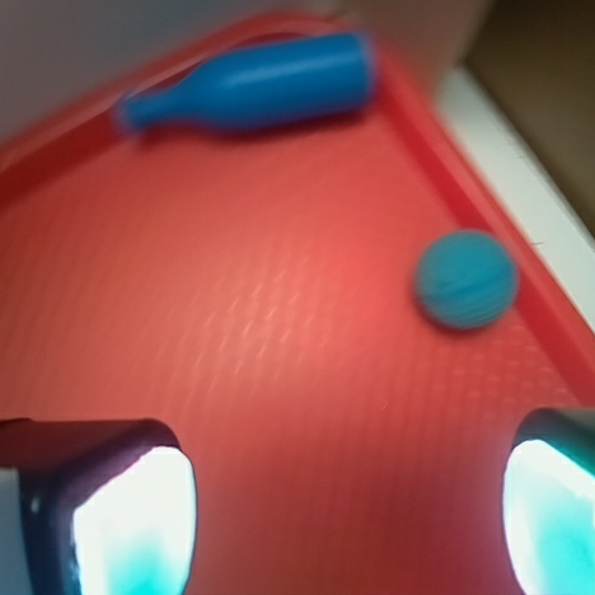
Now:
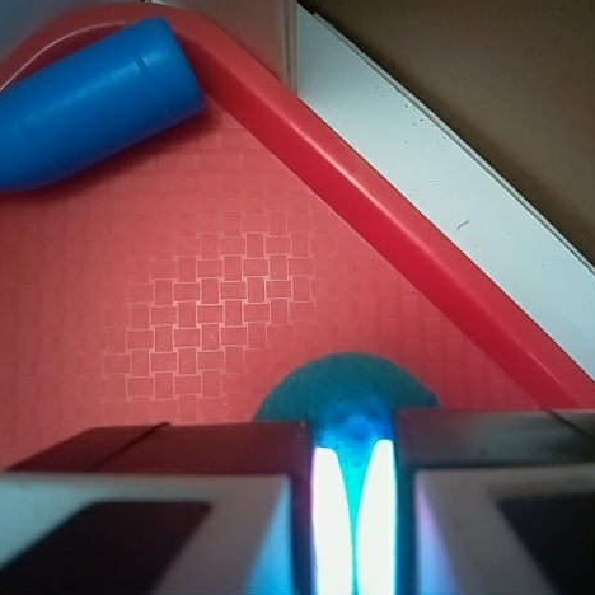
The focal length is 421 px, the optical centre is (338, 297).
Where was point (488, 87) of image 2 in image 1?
[582, 139]
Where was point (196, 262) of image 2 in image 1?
[335, 218]
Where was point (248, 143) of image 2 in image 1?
[389, 141]
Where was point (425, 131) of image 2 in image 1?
[522, 165]
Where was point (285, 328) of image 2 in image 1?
[388, 284]
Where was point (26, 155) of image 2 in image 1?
[238, 103]
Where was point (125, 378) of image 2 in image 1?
[258, 289]
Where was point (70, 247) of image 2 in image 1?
[241, 182]
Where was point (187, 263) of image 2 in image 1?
[328, 217]
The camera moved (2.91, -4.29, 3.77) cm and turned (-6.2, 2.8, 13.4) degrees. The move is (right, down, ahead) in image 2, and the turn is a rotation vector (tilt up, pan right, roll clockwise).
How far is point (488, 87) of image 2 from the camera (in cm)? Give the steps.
Match in image 1: (582, 139)
Lens distortion: too large to triangulate
Depth by eye ≈ 14.9 cm
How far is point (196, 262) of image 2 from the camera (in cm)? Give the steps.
Match in image 1: (335, 218)
Lens distortion: small
With the camera's turn undone = (335, 218) rotated by (6.2, -2.8, -13.4) degrees = (290, 175)
Shift in x = 290 - 196 = 94 px
Pixels from centre = 290 - 338 = -48 px
Depth = (focal length · move right - pixels from centre · move ahead) / shift = (421 · 2.91 - (-48) · 3.77) / 94 = (1225.11 - (-180.96)) / 94 = 1406.07 / 94 = 15.0 cm
